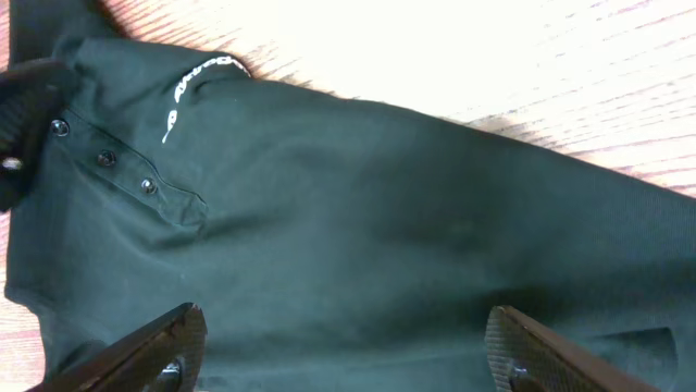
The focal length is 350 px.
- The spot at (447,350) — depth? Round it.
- Measured from the camera, the spot at (447,350) is 9in away.
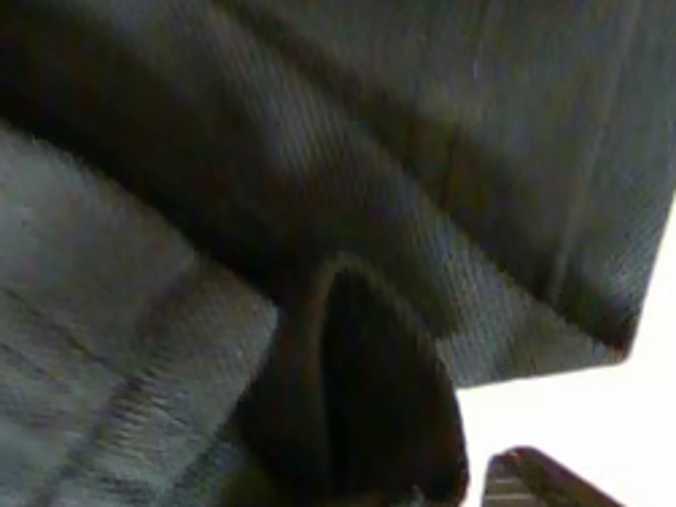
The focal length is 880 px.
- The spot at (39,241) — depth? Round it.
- Measured from the camera, the spot at (39,241) is 3in away.
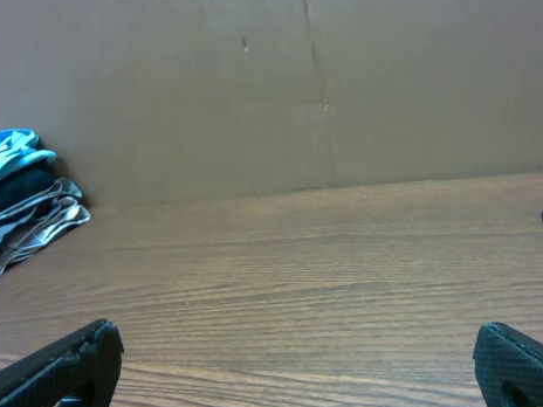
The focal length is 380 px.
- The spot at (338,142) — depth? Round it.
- Measured from the camera, the spot at (338,142) is 24in away.
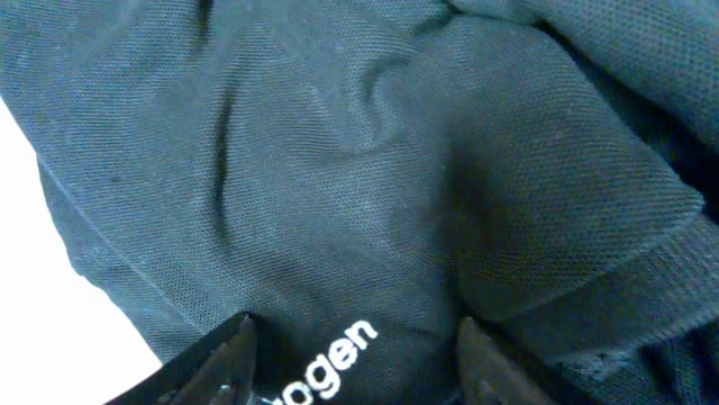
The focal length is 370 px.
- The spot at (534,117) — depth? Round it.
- Measured from the camera, the spot at (534,117) is 3in away.
